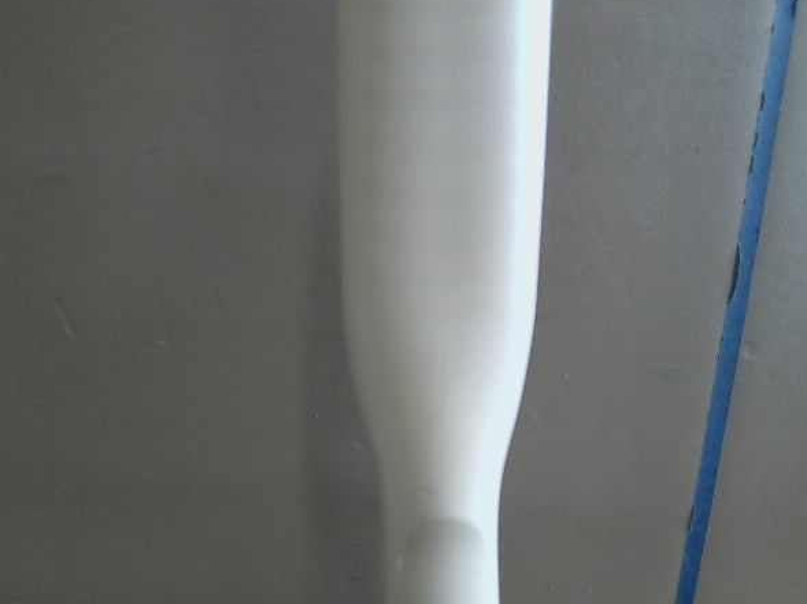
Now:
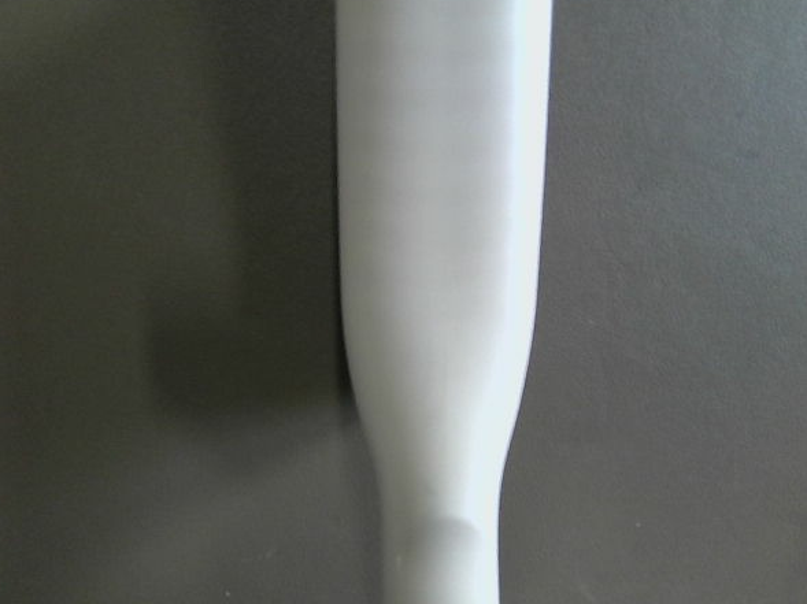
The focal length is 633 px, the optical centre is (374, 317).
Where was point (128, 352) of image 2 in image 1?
[266, 264]
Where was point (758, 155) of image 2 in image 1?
[639, 157]
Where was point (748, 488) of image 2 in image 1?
[633, 355]
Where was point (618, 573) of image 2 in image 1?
[556, 407]
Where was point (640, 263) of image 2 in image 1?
[571, 218]
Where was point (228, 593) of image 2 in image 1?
[319, 417]
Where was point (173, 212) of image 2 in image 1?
[299, 180]
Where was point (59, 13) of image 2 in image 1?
[238, 61]
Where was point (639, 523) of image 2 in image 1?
[569, 376]
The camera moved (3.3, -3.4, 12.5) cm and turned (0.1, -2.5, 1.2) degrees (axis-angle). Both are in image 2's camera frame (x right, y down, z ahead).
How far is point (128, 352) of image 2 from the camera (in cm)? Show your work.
Match in image 1: (266, 264)
Lens distortion: small
Corrected for the turn = (266, 264) rotated by (-0.1, 2.5, -1.2) degrees = (293, 267)
Parallax in x = 293 - 128 = 165 px
Pixels from centre = 293 - 374 = -81 px
Depth = (focal length * move right - pixels from centre * move ahead) / parallax = (633 * 3.3 - (-81) * 12.5) / 165 = (2088.9 - (-1012.5)) / 165 = 3101.4 / 165 = 18.8 cm
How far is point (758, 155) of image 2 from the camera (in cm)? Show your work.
Match in image 1: (639, 157)
Lens distortion: small
Corrected for the turn = (639, 157) rotated by (-0.1, 2.5, -1.2) degrees = (668, 149)
Parallax in x = 668 - 758 = -90 px
Pixels from centre = 668 - 374 = 294 px
Depth = (focal length * move right - pixels from centre * move ahead) / parallax = (633 * 3.3 - 294 * 12.5) / (-90) = (2088.9 - 3675) / (-90) = -1586.1 / (-90) = 17.6 cm
